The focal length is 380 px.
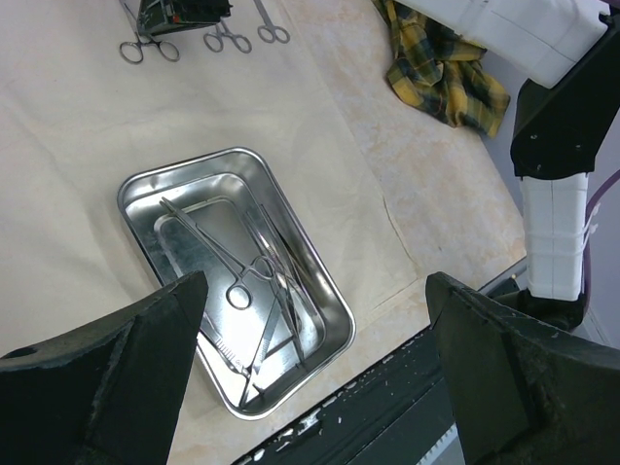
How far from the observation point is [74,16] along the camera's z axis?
405 millimetres

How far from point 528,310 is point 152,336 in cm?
51.4

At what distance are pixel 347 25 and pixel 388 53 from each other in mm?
94

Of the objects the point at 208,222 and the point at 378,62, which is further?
the point at 378,62

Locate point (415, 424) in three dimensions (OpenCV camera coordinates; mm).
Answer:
(124, 226, 443)

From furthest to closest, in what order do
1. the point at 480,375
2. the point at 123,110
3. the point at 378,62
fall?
the point at 378,62, the point at 123,110, the point at 480,375

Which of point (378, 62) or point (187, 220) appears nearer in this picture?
point (187, 220)

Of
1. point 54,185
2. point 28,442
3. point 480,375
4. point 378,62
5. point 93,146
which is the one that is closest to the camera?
point 28,442

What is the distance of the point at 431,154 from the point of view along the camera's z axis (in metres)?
0.664

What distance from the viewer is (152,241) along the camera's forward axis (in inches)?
14.38

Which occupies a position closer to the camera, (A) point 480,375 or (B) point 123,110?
(A) point 480,375

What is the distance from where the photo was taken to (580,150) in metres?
0.321

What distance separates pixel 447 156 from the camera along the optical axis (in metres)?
0.687

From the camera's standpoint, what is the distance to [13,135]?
335 millimetres

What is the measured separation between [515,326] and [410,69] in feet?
2.215

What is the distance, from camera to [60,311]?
0.307 metres

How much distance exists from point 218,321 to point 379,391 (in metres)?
0.208

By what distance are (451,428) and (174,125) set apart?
0.491 meters

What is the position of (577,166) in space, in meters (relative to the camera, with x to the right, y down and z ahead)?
(0.239, -0.059, 0.334)

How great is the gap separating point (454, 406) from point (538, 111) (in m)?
0.284

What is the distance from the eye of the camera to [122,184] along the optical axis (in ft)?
1.105

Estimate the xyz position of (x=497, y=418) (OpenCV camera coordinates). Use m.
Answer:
(0.045, 0.045, 0.090)

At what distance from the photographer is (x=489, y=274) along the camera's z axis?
0.630m
